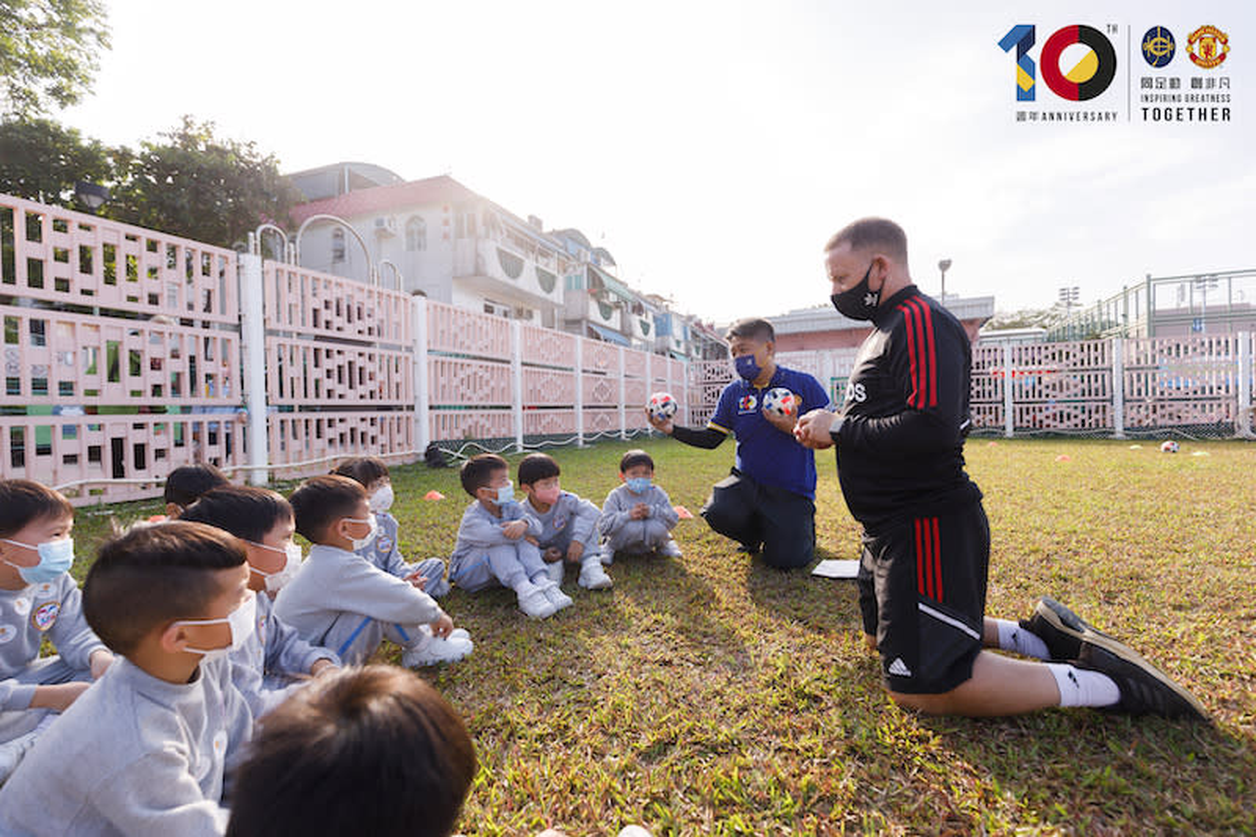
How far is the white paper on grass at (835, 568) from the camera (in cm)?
346.6
